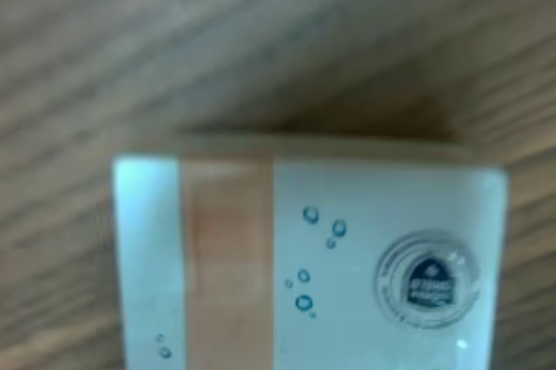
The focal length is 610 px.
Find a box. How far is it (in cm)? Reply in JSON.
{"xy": [309, 251], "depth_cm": 12.5}
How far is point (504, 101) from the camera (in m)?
0.154
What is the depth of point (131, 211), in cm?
12.4
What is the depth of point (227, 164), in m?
0.121
